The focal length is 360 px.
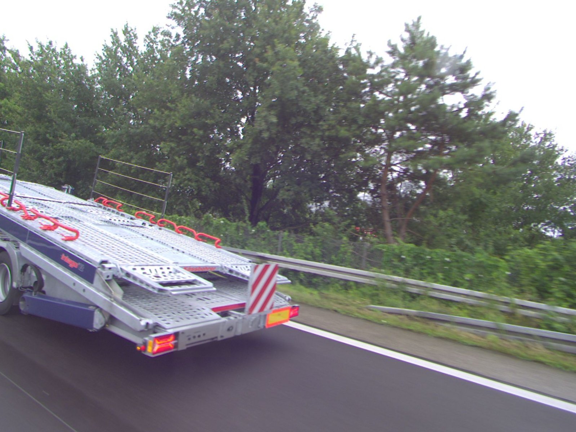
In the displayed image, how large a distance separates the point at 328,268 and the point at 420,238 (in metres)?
4.66

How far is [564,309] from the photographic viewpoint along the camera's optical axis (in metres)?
7.41

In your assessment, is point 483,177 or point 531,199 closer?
point 483,177

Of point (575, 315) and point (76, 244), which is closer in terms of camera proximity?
point (76, 244)

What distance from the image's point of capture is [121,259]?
3.15m

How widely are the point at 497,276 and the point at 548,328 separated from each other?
4.97ft

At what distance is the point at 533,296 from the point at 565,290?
0.60m

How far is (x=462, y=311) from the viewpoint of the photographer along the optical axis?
806 cm

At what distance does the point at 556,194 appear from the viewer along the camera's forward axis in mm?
21028

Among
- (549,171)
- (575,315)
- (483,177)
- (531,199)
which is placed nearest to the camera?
(575,315)

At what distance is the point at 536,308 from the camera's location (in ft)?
25.0

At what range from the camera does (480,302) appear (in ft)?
26.3

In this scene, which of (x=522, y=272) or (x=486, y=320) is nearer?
(x=486, y=320)

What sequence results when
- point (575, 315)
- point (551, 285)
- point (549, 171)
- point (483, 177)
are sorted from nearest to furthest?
point (575, 315)
point (551, 285)
point (483, 177)
point (549, 171)

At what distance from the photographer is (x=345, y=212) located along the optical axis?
15.3m

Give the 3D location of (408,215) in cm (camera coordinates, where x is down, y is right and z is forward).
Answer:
(-1, 413, 1237)

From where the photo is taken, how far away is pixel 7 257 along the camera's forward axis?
4.12 metres

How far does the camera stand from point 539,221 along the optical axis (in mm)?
21108

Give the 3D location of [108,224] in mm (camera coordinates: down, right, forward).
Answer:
(119, -2625, 5087)

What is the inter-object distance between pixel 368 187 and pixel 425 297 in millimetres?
6375

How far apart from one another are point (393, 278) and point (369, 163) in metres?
3.81

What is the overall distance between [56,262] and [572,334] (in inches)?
355

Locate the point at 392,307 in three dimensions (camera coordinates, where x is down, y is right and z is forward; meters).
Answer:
(2.07, 2.44, 8.38)
